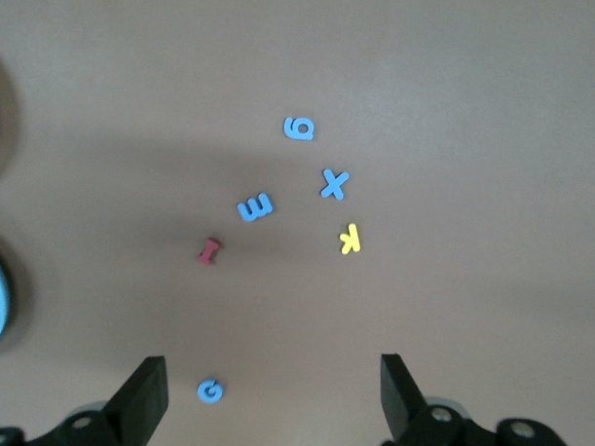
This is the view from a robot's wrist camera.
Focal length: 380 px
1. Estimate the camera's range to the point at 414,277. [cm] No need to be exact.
~45 cm.
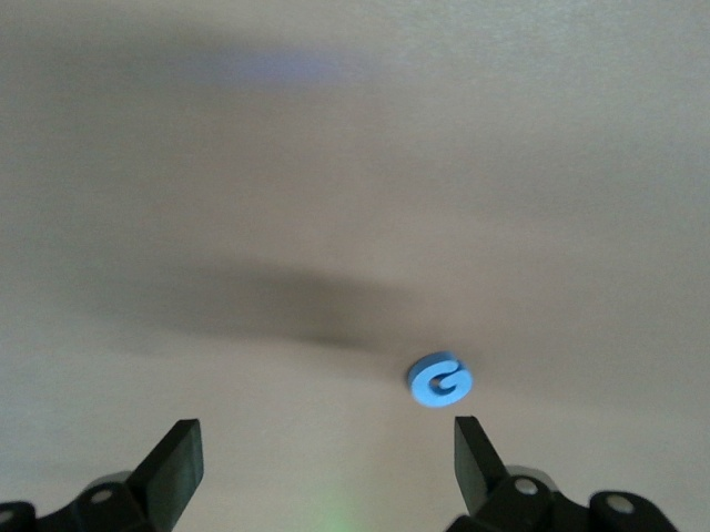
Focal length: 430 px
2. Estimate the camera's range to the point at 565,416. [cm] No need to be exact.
~26 cm.
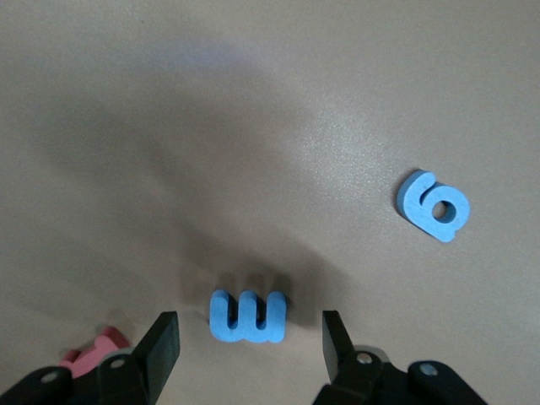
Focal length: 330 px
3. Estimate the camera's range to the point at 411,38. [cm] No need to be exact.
~14 cm.
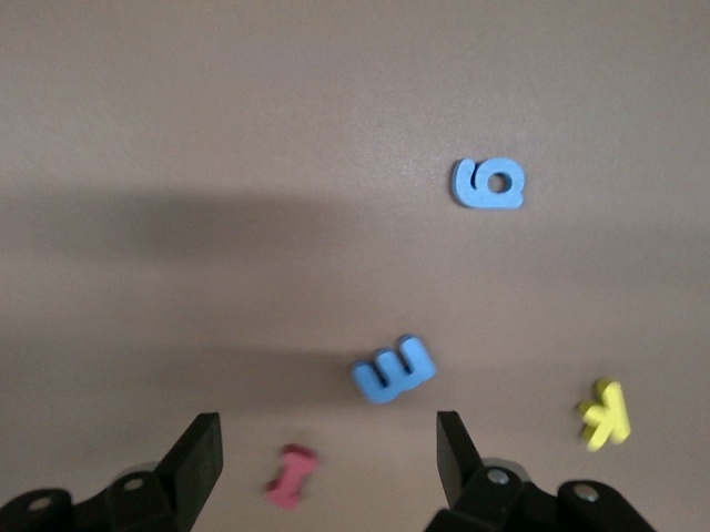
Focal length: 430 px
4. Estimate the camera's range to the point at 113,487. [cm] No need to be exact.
~11 cm.
